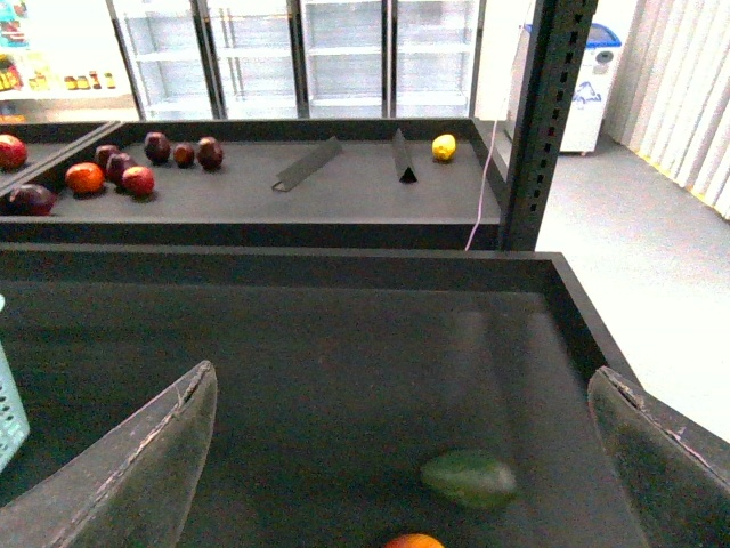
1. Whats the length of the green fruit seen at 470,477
It measures roughly 8.5 centimeters.
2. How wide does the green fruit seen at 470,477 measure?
5.8 centimeters wide.
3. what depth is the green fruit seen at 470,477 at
45.8 centimeters, roughly.
